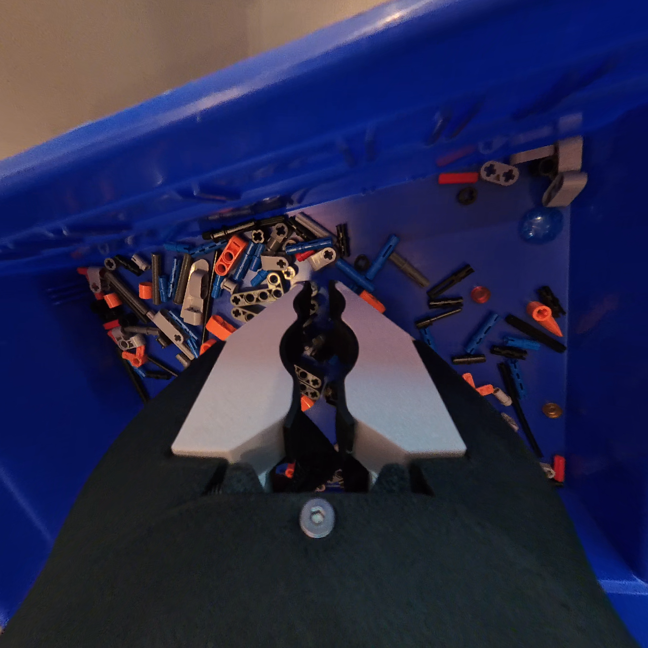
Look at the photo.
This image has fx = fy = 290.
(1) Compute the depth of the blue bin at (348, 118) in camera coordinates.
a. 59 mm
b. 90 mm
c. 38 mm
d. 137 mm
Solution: a. 59 mm
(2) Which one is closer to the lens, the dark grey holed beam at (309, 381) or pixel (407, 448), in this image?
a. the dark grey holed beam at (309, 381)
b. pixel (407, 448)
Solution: b. pixel (407, 448)
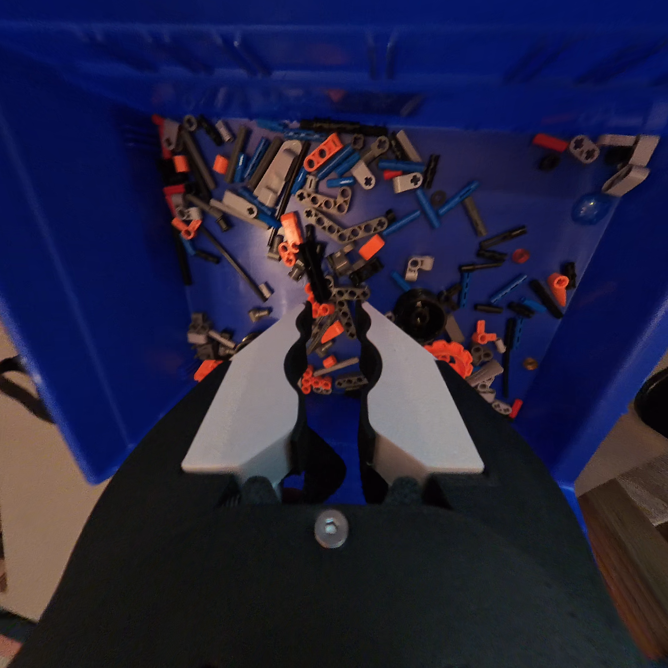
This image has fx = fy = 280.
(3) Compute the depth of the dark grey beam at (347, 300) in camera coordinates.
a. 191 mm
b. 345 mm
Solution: a. 191 mm
